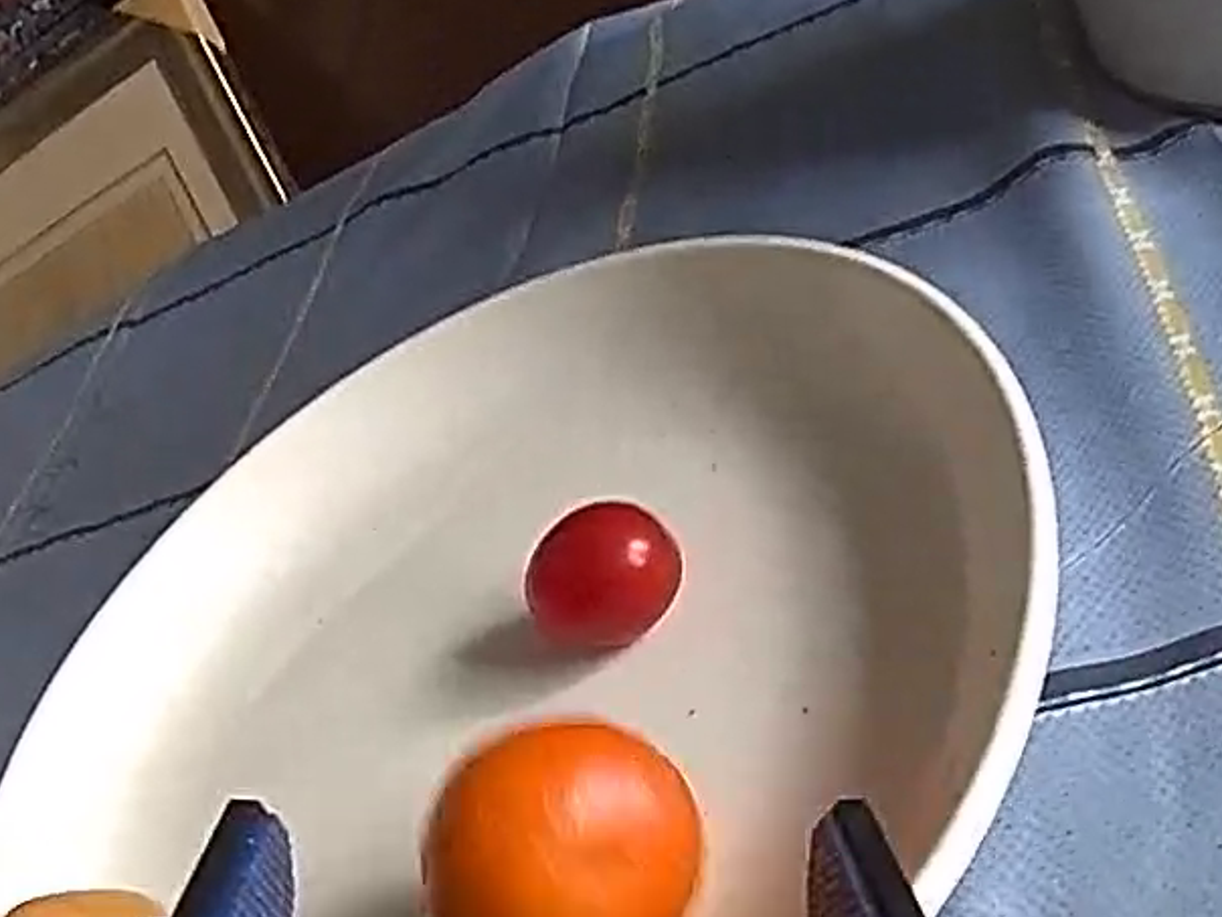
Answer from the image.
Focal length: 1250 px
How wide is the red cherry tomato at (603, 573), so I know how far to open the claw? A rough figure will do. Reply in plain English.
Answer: The estimated width of the red cherry tomato at (603, 573) is 31 mm.
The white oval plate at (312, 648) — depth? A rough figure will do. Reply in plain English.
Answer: The estimated depth of the white oval plate at (312, 648) from the camera is 321 mm.
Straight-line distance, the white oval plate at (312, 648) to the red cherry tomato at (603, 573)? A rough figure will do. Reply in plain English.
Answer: Going straight from the white oval plate at (312, 648) to the red cherry tomato at (603, 573) covers 105 mm.
